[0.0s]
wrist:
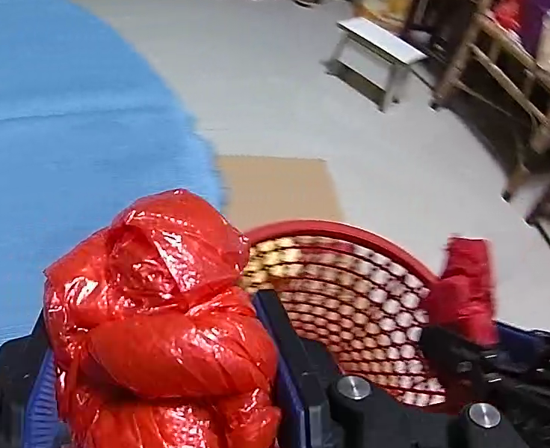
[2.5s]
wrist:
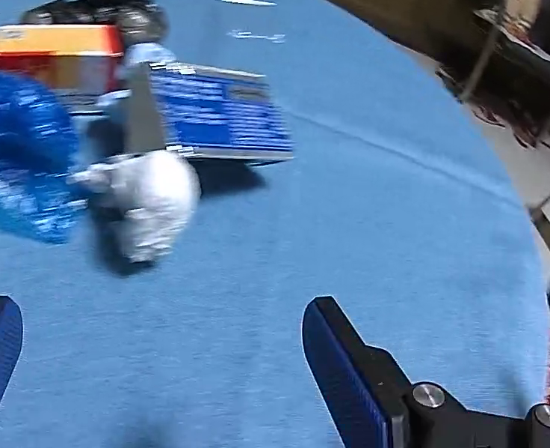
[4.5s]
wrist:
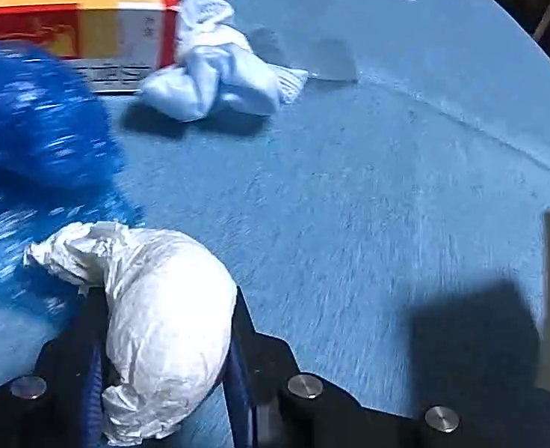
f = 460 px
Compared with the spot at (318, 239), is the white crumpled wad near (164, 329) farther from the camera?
No.
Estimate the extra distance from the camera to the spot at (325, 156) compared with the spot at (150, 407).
Roughly 4.8 inches.
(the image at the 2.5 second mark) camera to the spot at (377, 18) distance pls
Roughly 98.4 inches.
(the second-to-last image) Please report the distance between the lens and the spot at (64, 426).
Roughly 6.1 inches.
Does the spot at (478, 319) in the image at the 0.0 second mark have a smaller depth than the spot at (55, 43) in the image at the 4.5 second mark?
No.
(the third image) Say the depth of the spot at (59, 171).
Roughly 4.9 inches.
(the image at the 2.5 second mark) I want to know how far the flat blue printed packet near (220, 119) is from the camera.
Roughly 9.5 inches.
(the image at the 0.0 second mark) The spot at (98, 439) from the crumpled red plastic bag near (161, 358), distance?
Roughly 0.9 inches.
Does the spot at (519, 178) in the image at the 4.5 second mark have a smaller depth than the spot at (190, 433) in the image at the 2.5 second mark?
No.
